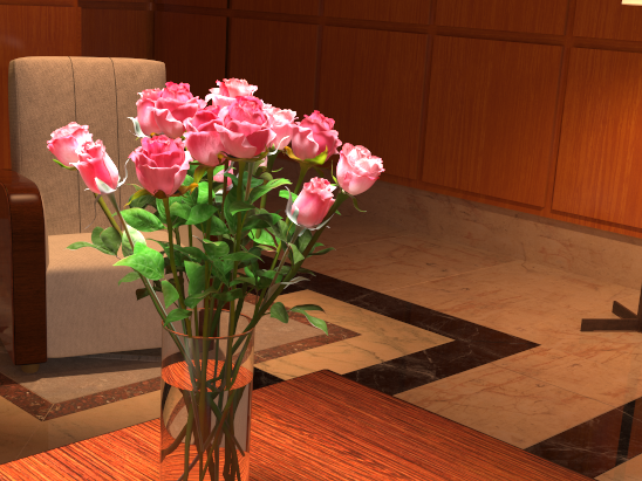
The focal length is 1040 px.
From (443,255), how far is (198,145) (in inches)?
161

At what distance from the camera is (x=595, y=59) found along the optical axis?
4.69 meters

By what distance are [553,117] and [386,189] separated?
1.17 m

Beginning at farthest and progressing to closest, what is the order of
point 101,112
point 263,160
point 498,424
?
point 101,112 > point 498,424 > point 263,160

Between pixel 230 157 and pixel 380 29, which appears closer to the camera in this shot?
pixel 230 157

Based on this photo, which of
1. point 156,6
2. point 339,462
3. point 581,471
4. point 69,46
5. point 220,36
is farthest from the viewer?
point 156,6

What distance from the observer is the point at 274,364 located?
139 inches

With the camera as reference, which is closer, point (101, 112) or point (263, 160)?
point (263, 160)

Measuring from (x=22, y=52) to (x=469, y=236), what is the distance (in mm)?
2471

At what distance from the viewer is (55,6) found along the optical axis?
159 inches

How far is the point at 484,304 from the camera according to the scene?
14.3 feet

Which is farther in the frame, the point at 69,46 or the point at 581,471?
the point at 69,46

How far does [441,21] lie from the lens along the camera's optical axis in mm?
5275

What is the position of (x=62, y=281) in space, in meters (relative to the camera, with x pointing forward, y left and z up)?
(3.25, 0.81, -0.13)

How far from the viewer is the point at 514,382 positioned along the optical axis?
3.49m

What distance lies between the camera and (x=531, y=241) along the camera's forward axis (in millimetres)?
5112

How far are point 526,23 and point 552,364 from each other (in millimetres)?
1915

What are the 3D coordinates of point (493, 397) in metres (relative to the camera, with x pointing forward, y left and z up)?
(3.34, -0.56, -0.51)

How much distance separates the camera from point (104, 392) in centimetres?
319

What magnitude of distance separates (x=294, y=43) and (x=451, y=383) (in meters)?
3.11

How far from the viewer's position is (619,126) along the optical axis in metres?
4.65

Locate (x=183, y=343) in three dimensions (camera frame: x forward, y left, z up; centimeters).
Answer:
(127, 17, -13)

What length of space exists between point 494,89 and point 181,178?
4168 mm
